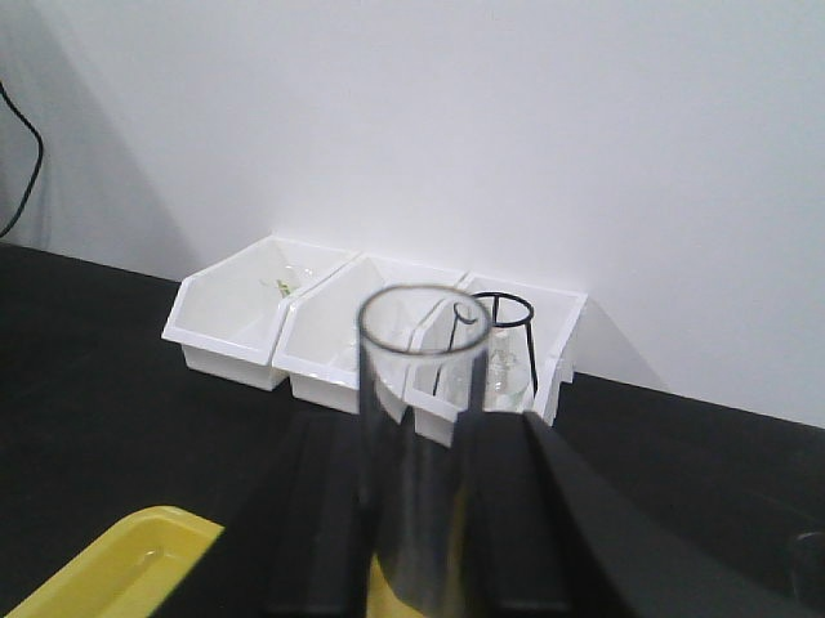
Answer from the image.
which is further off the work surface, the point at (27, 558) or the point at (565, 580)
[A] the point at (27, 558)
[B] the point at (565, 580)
B
